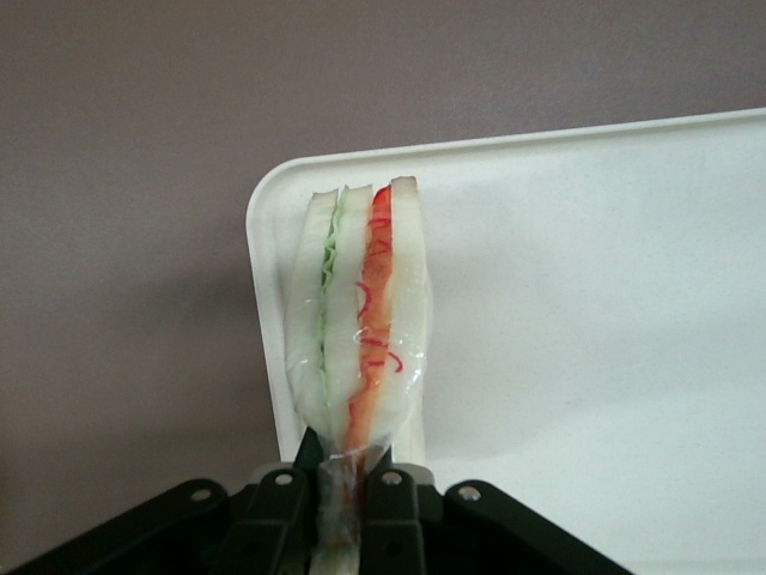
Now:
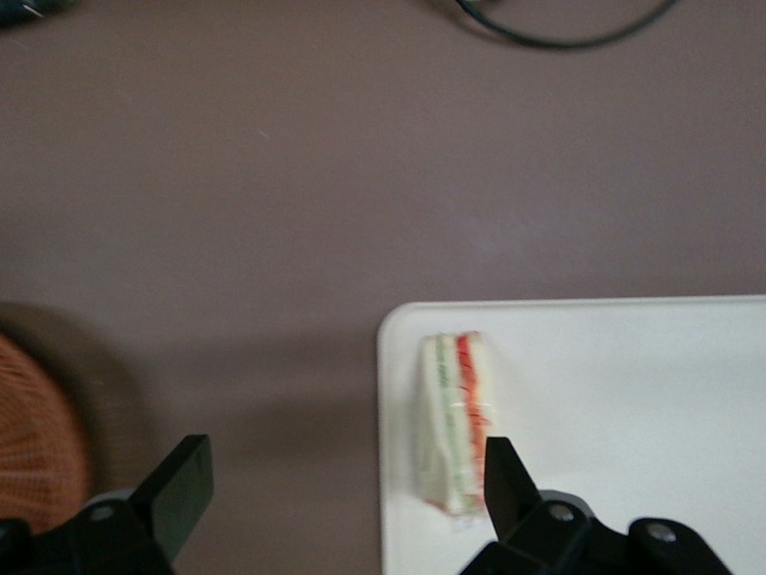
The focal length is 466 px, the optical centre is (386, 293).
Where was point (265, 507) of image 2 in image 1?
[125, 487]
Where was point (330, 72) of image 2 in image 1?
out of view
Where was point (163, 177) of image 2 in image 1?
out of view
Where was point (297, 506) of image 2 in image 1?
[169, 483]
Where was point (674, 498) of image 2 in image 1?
[738, 450]
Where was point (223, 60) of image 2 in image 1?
out of view
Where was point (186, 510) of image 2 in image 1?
on the gripper
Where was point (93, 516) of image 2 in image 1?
on the gripper
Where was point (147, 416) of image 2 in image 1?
out of view
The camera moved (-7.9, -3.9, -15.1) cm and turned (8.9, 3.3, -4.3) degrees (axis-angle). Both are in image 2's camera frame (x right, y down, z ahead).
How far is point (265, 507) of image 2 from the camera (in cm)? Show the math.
In image 1: (125, 487)
Lens distortion: small
With the camera's turn undone = (125, 487) rotated by (-8.9, -3.3, 4.3) degrees = (47, 564)
Shift in x = 47 - 265 = -218 px
Pixels from centre = 47 - 386 = -339 px
Depth = (focal length * move right - pixels from centre * move ahead) / shift = (466 * (-7.9) - (-339) * (-15.1)) / (-218) = (-3681.4 - 5118.9) / (-218) = -8800.3 / (-218) = 40.4 cm
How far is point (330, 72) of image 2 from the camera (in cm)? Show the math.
In image 1: out of view, so can't triangulate
Estimated depth ≈ 40.0 cm
